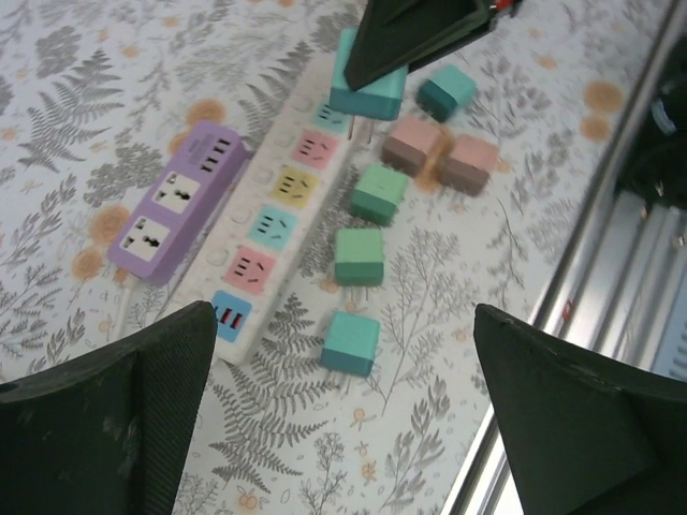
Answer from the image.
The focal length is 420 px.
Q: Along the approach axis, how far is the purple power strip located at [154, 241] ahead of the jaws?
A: 0.161 m along the approach axis.
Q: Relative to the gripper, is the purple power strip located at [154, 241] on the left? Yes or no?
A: yes
